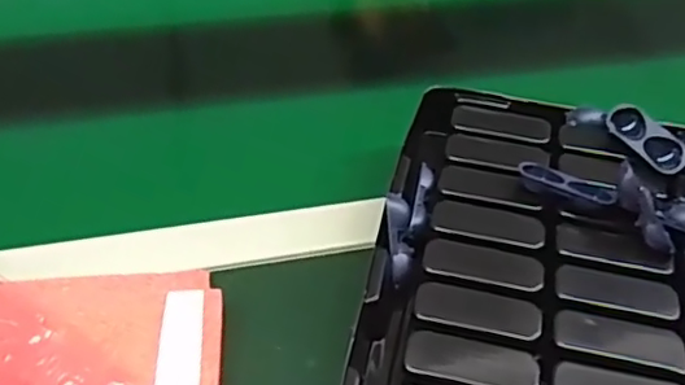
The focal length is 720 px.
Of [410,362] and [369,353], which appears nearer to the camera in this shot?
[410,362]

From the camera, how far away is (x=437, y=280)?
0.387 meters

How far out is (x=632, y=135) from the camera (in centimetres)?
46.0

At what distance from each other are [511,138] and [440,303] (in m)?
0.149

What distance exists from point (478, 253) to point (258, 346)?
0.136 metres

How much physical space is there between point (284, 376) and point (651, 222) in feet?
0.728

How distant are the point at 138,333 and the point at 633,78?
0.493 meters

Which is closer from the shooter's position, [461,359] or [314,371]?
[461,359]

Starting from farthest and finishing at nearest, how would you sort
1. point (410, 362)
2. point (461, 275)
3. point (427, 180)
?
point (427, 180)
point (461, 275)
point (410, 362)

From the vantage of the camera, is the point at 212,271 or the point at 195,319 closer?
the point at 195,319

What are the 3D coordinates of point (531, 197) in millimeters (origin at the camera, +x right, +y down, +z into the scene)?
(115, 3, 437)

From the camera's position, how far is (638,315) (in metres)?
0.377

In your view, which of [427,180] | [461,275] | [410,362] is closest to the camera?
[410,362]

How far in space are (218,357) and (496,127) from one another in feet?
0.768

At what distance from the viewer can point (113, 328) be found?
401mm

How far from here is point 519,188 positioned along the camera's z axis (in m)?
0.440

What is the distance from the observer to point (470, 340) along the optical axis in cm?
36.5

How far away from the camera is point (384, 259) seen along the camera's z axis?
15.99 inches

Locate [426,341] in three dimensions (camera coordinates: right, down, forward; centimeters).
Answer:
(4.2, 7.5, 36.3)

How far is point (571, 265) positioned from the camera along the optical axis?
398 millimetres

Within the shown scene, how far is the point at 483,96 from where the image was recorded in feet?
1.682

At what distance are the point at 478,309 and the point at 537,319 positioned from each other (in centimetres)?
3.1

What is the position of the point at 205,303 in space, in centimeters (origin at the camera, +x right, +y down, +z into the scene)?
(-7.8, 6.4, 41.5)
